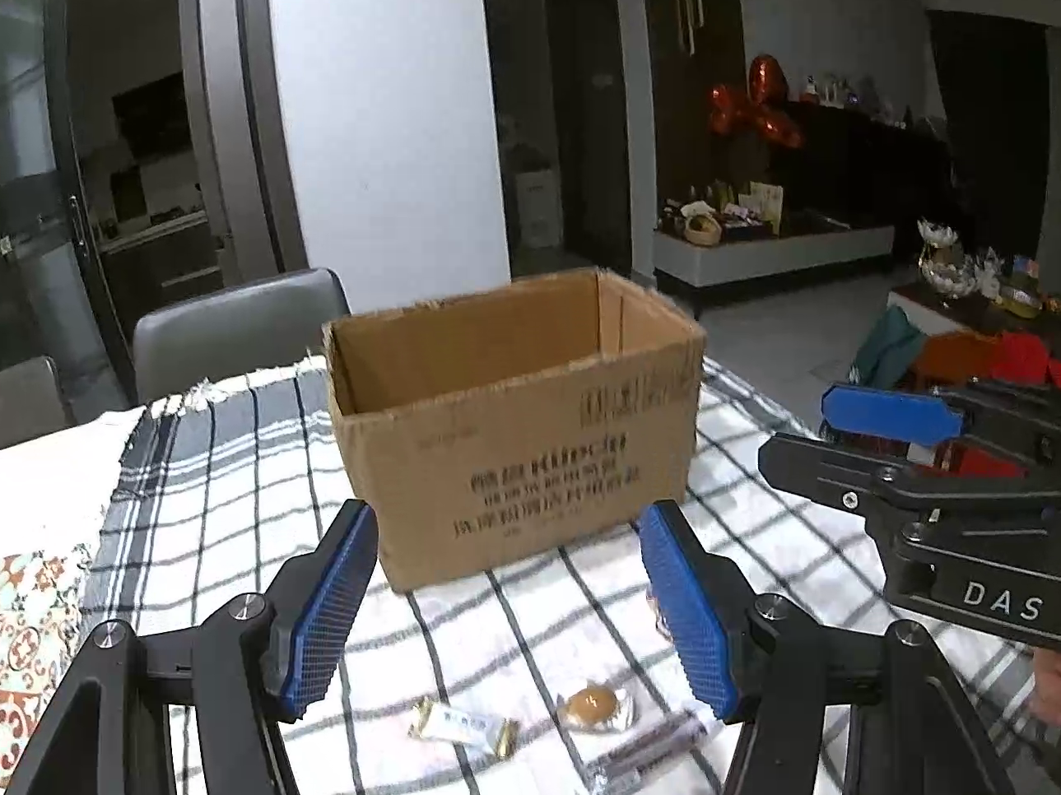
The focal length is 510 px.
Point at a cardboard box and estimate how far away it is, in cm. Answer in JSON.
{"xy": [514, 427], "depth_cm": 28.2}
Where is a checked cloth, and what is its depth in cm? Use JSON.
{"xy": [225, 503], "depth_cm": 42.1}
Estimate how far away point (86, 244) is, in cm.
109.9
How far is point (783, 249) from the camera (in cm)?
236.1
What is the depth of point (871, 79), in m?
2.432
